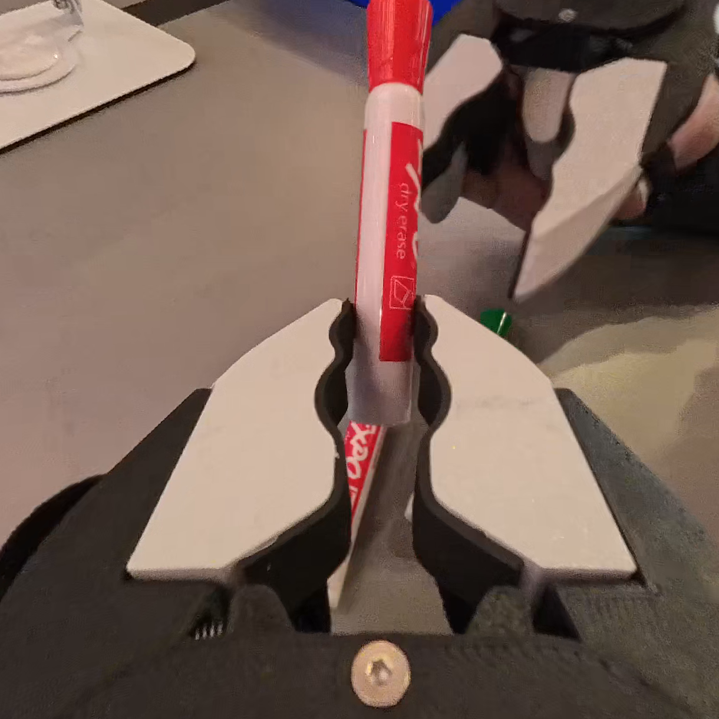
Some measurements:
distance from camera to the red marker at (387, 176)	12.6cm
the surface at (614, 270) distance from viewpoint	29.1cm
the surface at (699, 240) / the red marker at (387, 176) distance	29.5cm
